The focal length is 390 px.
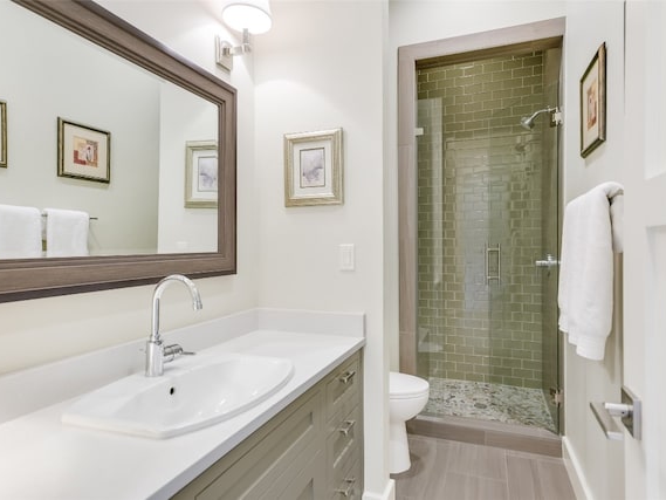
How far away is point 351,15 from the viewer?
170 cm

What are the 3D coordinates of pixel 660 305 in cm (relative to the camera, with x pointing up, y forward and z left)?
(-8, 59, -50)

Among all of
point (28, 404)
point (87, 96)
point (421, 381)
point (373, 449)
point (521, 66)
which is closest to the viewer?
point (28, 404)

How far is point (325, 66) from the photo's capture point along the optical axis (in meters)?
1.74

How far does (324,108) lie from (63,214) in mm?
1102

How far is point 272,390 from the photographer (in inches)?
40.0

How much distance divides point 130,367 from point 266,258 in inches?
31.3

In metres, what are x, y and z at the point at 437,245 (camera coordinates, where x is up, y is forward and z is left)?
(0.04, 2.99, -0.80)

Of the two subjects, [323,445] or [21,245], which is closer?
[21,245]

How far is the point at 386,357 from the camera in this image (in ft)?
5.59

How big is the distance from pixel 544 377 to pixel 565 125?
5.86ft

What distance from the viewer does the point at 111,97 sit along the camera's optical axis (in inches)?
46.2

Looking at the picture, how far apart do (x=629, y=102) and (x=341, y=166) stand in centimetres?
113

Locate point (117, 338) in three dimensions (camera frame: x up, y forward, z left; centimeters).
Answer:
(-26, 118, 63)

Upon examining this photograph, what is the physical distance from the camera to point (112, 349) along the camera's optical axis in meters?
1.13

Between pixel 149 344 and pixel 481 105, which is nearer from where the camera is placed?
pixel 149 344

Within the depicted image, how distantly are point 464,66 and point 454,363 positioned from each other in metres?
2.40

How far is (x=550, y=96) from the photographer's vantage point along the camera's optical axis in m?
2.57

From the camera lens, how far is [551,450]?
2.20 meters

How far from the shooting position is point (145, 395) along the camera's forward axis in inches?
41.0

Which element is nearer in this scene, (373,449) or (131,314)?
(131,314)

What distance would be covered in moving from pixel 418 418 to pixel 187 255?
1.84 meters

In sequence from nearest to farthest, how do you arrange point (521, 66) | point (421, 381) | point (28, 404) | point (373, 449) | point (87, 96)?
point (28, 404) → point (87, 96) → point (373, 449) → point (421, 381) → point (521, 66)
